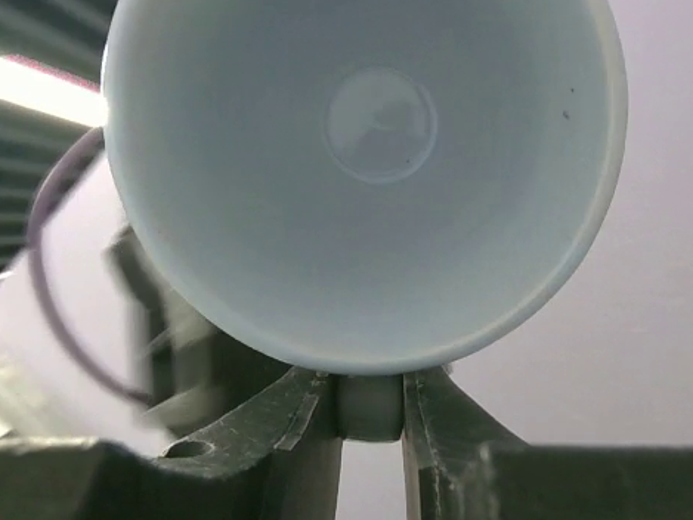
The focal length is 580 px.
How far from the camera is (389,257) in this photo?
4.65 inches

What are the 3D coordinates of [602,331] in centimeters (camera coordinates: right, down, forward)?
(32.7, 9.2, 71.7)

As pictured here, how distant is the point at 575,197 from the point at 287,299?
57 millimetres

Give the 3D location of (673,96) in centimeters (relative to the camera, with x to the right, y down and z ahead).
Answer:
(40.7, -20.4, 69.4)

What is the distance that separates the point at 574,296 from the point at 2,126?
2.583m

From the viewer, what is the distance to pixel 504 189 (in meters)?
0.110

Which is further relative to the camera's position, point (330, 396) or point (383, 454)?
point (383, 454)

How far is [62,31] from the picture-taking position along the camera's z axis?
7.679ft

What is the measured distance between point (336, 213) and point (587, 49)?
0.058m

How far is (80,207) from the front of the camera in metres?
0.891

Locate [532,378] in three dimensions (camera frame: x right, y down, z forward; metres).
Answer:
(0.242, 0.155, 0.735)

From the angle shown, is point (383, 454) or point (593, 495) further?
point (383, 454)

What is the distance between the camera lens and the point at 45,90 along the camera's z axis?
2.514 meters

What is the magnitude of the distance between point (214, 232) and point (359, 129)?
0.039m

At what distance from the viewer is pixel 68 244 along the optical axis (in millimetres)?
894

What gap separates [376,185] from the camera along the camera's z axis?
12.6cm

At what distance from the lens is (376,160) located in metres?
0.127

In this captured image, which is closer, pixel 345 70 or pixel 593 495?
pixel 593 495

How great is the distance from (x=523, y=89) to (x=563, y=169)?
0.058 feet

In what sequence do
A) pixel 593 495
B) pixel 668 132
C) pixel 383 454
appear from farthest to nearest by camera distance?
1. pixel 383 454
2. pixel 668 132
3. pixel 593 495

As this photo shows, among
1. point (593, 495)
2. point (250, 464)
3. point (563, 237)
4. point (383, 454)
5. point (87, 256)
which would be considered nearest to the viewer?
point (593, 495)

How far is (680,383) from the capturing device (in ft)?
2.303

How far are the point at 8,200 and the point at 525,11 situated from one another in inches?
128.41
